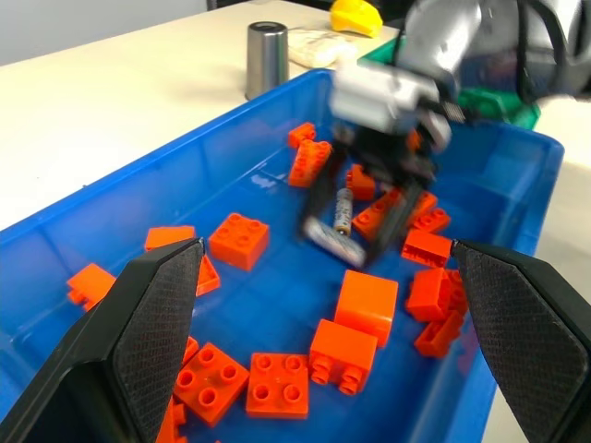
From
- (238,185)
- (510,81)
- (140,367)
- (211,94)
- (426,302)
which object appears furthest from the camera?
(211,94)

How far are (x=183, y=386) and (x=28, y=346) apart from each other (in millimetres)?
97

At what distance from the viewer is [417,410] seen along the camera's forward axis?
0.602 feet

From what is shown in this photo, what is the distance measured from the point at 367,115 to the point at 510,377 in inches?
5.94

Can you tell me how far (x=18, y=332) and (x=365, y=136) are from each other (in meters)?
0.245

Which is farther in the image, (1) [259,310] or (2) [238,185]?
(2) [238,185]

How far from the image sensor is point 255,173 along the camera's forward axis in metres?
0.326

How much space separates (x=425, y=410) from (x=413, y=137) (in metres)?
0.169

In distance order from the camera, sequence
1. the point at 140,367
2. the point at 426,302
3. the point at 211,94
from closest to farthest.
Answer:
the point at 140,367, the point at 426,302, the point at 211,94

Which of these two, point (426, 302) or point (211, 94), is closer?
point (426, 302)

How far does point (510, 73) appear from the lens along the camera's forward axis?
240 mm

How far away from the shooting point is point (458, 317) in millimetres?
208

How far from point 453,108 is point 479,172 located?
12.5cm

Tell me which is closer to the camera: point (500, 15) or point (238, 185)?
point (500, 15)

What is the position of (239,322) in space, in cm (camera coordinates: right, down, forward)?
(-3.3, 6.0, 21.9)

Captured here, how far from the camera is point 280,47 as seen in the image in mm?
410

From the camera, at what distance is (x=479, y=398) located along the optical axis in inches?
5.25

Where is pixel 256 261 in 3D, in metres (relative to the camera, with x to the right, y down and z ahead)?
(-0.027, 0.027, 0.251)

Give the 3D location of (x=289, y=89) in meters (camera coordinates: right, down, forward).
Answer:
(-0.005, -0.122, 0.335)

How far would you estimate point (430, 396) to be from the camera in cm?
18.6

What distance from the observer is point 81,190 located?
212mm

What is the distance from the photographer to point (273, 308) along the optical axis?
0.743 ft

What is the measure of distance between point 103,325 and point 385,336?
161 millimetres
